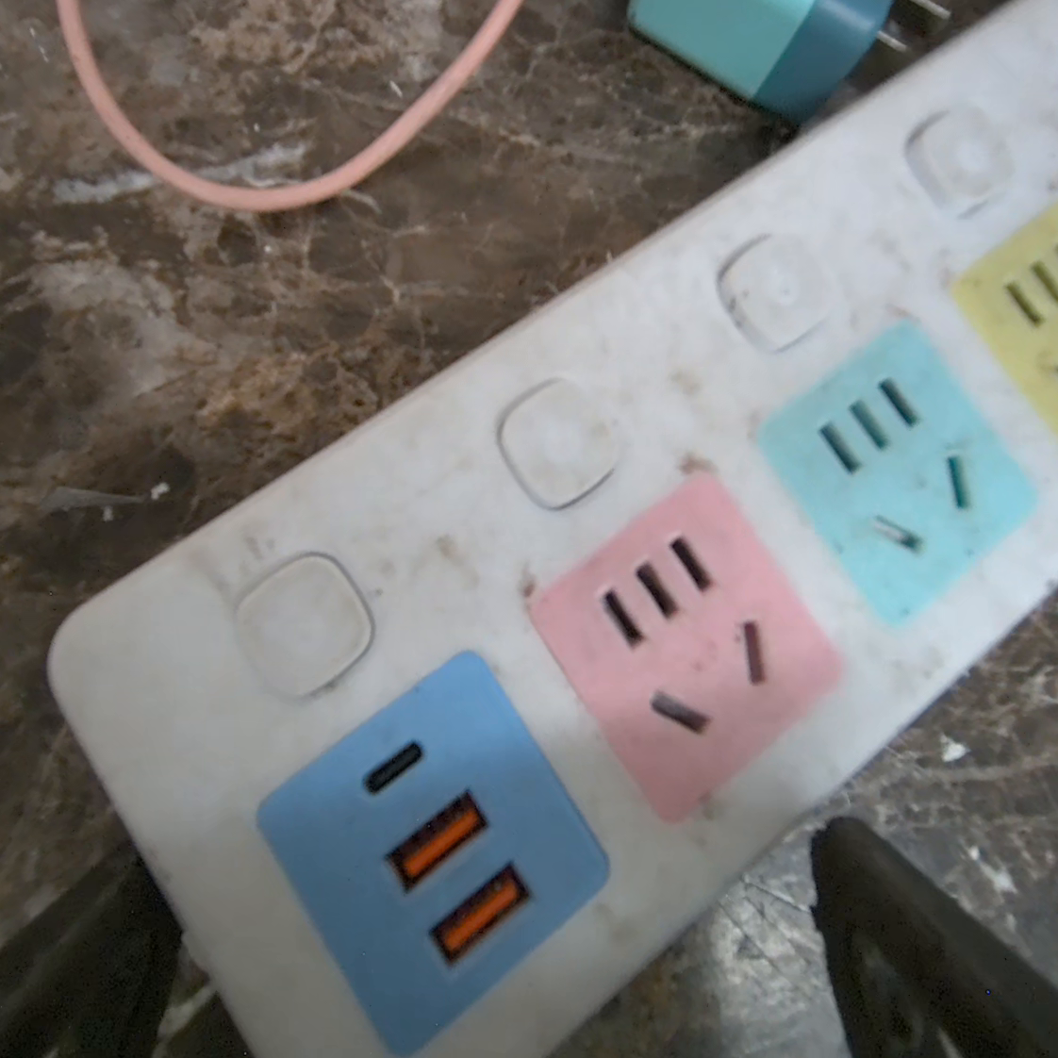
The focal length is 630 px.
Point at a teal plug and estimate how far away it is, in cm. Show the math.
Pixel: (766, 8)
Endpoints: (634, 26), (884, 26)
Apparent size = 884 − 634 = 250 px
Actual size ≈ 4.6 cm
Depth = focal length × actual size ÷ apparent size = 630 × 4.6 ÷ 250 = 11.6 cm
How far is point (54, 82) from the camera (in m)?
0.12
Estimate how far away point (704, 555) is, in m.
0.09
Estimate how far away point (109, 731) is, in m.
0.08
